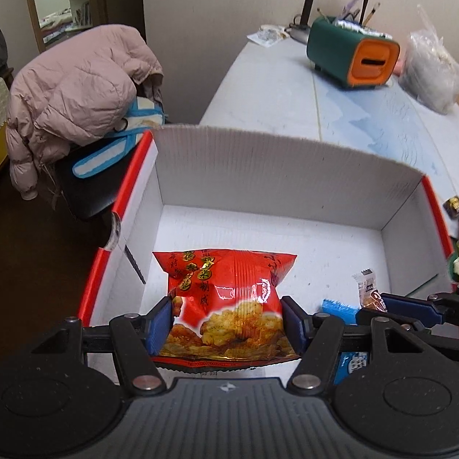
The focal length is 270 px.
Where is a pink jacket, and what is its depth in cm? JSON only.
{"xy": [73, 94], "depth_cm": 61.0}
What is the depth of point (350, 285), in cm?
27.3
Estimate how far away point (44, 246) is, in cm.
101.2
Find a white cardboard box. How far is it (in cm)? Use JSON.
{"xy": [350, 212], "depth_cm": 29.2}
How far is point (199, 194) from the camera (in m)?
0.29
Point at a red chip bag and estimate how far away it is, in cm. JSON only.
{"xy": [226, 303], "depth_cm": 13.0}
